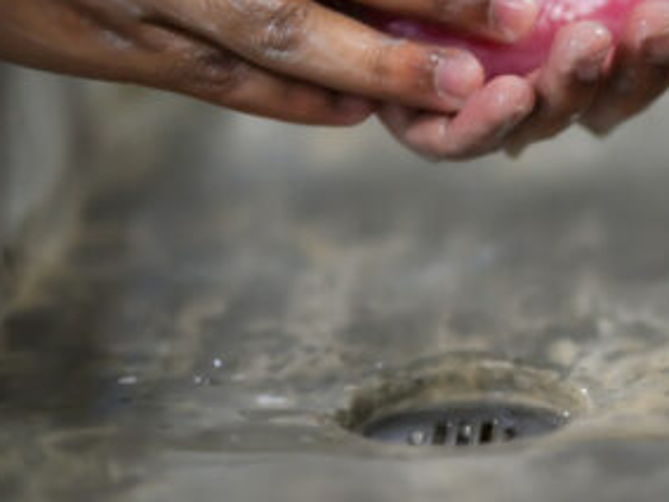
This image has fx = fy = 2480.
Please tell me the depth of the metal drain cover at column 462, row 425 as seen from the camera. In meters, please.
0.712 meters
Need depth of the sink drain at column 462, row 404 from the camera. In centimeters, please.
72.4 centimeters
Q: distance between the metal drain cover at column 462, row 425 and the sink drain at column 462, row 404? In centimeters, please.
1.3 centimeters
